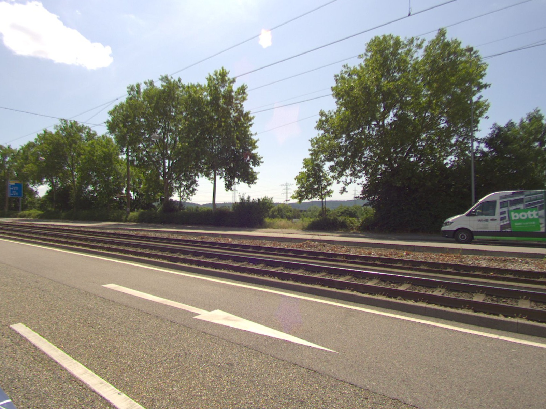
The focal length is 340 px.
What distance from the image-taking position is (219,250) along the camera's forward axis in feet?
44.3

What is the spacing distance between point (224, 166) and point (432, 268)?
27.0 m

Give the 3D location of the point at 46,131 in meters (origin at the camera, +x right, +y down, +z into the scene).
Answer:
(-38.84, -12.28, 55.58)

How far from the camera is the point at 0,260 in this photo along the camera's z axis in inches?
365

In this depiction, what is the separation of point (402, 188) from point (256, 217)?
1348 cm

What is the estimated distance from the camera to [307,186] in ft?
100

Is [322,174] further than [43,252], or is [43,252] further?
[322,174]

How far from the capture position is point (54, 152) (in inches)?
2039

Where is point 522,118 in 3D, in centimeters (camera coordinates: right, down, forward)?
(1537, -520, 2236)

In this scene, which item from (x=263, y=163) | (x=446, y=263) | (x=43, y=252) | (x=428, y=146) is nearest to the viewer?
(x=446, y=263)

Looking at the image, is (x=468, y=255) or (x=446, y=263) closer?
(x=446, y=263)

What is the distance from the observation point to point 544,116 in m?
21.7

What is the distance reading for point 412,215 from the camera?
2508 cm

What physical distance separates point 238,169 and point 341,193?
37.1 ft

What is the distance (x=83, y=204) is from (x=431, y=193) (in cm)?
5207

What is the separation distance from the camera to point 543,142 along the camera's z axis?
2136 cm

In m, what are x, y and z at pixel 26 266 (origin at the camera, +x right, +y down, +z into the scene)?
(-6.32, 1.56, 8.28)

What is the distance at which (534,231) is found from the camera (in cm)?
1594

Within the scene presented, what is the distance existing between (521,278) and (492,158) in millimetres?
18010

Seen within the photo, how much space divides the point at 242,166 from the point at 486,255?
26.4 meters

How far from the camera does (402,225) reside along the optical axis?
25.6 meters

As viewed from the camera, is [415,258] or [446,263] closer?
[446,263]

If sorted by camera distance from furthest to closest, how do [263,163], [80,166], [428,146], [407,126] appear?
[80,166], [263,163], [428,146], [407,126]
